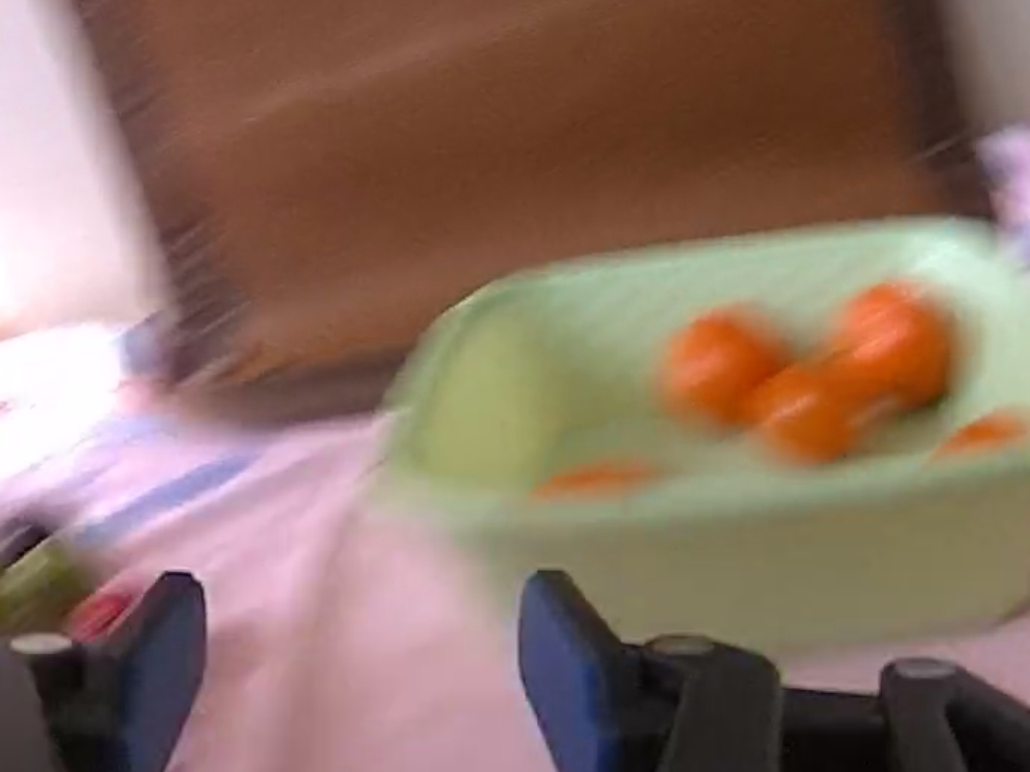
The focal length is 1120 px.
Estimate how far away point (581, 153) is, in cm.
46.9
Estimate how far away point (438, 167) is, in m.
0.484
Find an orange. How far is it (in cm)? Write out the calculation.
Location: (718, 356)
Endpoints: (683, 416), (755, 315)
Size in pixels = √((755 − 683)² + (416 − 315)²) = 124 px
Real size ≈ 3.9 cm
Distance = focal length × real size / size in pixels = 1120 × 3.9 / 124 = 35.2 cm
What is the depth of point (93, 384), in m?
0.519
